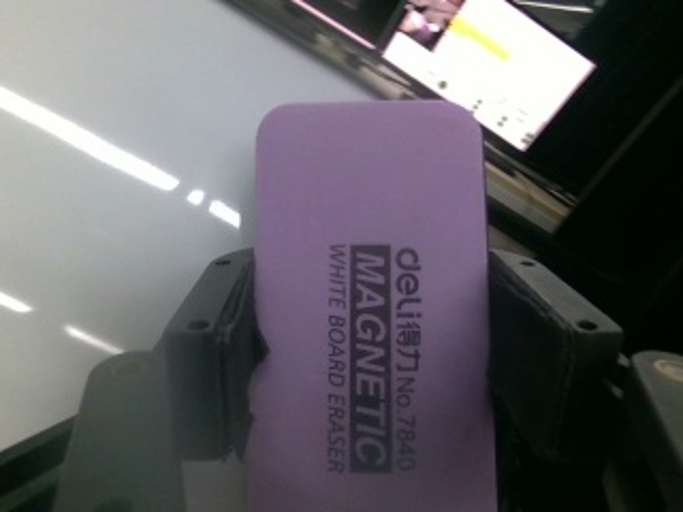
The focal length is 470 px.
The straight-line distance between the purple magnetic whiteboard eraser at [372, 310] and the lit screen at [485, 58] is 161.1 cm.
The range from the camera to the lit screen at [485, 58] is 149.3 cm.
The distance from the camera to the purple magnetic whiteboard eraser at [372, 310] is 8.7 cm.
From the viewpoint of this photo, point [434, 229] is 8.8 cm away.
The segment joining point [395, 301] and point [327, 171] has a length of 2.8 cm.
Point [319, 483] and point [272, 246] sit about 4.5 cm from each other.
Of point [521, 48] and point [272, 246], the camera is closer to point [272, 246].
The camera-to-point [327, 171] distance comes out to 8.8 cm.
